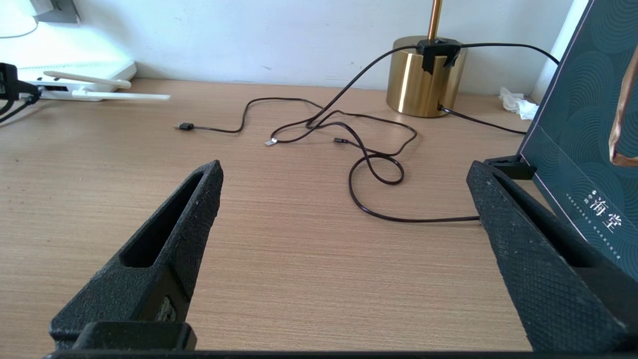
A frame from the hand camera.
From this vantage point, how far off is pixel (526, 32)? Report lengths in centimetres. Roughly 55.1 centimetres.
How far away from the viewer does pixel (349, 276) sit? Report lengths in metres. Approximately 0.294 metres.
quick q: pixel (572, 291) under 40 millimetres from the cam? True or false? False
